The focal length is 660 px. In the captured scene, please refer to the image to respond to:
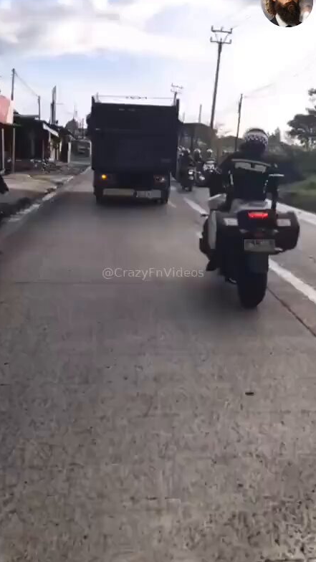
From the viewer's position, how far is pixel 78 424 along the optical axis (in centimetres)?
395

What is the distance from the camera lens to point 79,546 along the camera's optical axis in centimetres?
276

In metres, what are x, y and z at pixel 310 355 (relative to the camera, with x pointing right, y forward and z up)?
(1.25, 5.38, -0.61)

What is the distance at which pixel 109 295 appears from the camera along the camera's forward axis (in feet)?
24.2

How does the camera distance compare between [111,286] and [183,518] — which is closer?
[183,518]

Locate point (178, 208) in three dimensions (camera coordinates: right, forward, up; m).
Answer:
(0.59, 18.75, 2.06)

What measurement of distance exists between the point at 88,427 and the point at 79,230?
9448 mm

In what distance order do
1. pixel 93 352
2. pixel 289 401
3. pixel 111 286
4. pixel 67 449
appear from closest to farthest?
1. pixel 67 449
2. pixel 289 401
3. pixel 93 352
4. pixel 111 286

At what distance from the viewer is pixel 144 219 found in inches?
614

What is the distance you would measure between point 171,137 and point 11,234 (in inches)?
338

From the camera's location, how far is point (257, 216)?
6.60m

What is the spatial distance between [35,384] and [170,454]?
4.39 feet

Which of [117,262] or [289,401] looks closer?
[289,401]

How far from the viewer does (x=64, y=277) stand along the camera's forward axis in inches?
329

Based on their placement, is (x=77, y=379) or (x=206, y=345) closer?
(x=77, y=379)

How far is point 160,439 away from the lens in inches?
149

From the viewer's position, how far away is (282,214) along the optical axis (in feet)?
22.6

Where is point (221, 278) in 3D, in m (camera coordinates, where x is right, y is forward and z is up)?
(0.83, 8.64, 0.03)

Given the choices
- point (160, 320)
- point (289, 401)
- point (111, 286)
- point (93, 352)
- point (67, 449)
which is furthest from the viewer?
point (111, 286)

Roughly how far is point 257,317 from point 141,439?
3.07 metres

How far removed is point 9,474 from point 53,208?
49.2ft

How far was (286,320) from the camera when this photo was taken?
6.49 metres

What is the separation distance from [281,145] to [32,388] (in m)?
66.0
